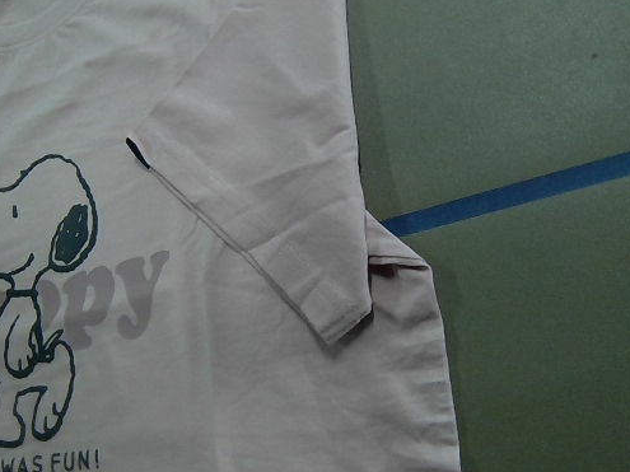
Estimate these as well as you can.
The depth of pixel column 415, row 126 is 0.284 metres.
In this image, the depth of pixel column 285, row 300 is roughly 0.286 metres.
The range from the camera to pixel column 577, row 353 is 0.234 metres.
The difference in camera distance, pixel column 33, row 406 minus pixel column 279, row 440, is 0.059 metres.
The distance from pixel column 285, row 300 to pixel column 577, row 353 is 0.131 metres.
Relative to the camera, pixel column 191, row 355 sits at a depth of 0.299 metres.
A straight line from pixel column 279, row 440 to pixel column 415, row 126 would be 0.162 metres long.
